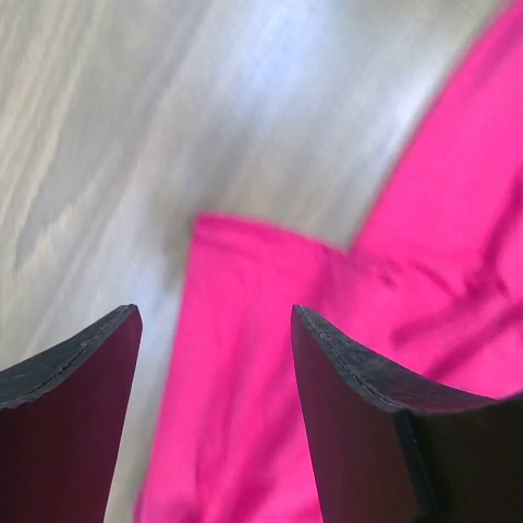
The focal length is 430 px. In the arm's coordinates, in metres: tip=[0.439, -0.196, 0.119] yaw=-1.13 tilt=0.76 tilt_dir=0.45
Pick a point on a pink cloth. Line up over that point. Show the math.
Pink cloth: pixel (453, 283)
Where the gripper would land: (222, 273)
Offset right in the picture ≈ 0.135 m
Offset up in the picture ≈ -0.007 m
Picture right, in the arm's axes = (cos(yaw), sin(yaw)) = (cos(-1.13), sin(-1.13)) = (0.427, -0.904)
Picture up, in the arm's axes = (-sin(yaw), cos(yaw)) = (0.904, 0.427)
Move = offset right × picture right + offset up × picture up = 0.135 × (0.427, -0.904) + (-0.007) × (0.904, 0.427) = (0.051, -0.125) m
Target = tip + move = (0.439, -0.196) + (0.051, -0.125) = (0.490, -0.321) m
Distance to move = √(0.051² + (-0.125)²) = 0.135 m
Already lined up (within 0.02 m)? 0.135 ≥ 0.02, so no
